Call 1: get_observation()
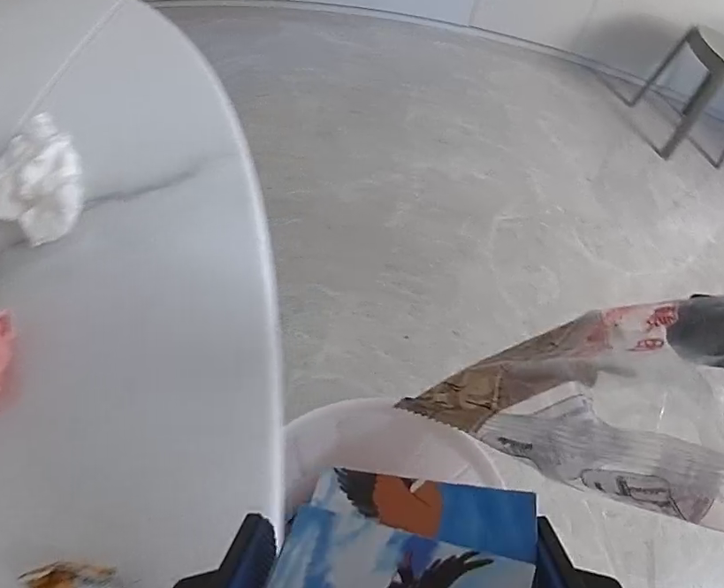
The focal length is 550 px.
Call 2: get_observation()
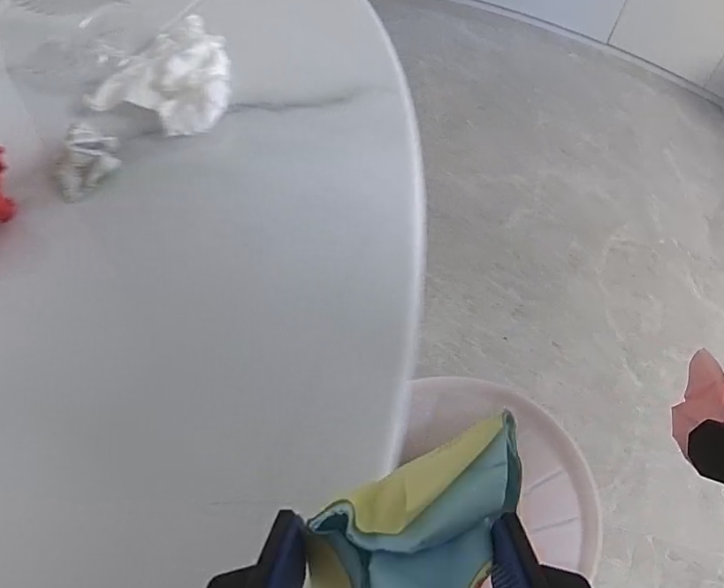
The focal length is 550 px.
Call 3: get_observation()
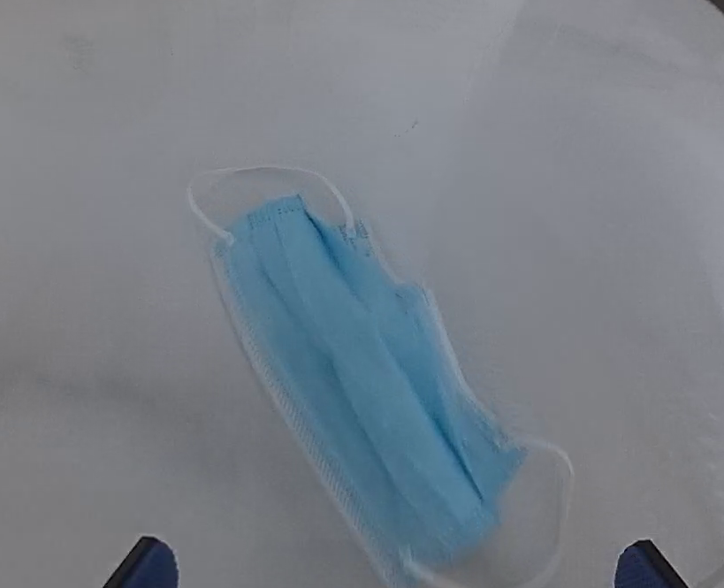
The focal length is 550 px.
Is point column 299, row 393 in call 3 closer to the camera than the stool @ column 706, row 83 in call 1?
yes
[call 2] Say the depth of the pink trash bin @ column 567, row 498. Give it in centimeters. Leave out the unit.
42.4
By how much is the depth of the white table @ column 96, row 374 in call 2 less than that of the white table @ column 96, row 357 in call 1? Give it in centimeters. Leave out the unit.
3.5
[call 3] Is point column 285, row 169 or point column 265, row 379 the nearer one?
point column 265, row 379
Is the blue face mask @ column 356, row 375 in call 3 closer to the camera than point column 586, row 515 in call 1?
yes
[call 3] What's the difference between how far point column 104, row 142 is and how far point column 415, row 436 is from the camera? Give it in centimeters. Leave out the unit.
7.5
